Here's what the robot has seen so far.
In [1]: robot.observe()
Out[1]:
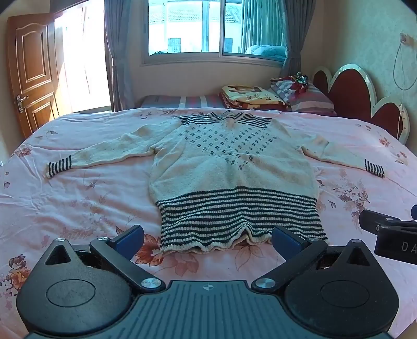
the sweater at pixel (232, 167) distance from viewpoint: 43 cm.
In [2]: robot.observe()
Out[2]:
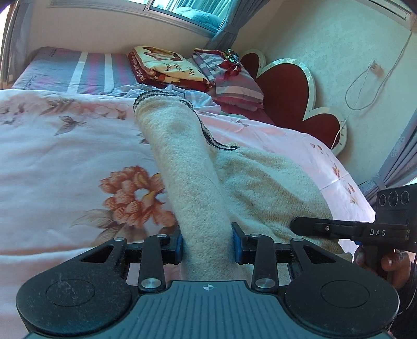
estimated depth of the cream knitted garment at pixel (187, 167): 15 cm.
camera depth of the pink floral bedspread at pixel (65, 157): 21 cm.
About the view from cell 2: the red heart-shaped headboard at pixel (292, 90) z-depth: 147 cm.
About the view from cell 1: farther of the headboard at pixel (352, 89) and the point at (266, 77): The point at (266, 77).
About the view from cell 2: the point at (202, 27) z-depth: 150 cm.
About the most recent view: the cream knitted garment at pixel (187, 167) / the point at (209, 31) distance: 206 cm.
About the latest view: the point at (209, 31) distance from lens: 156 cm.
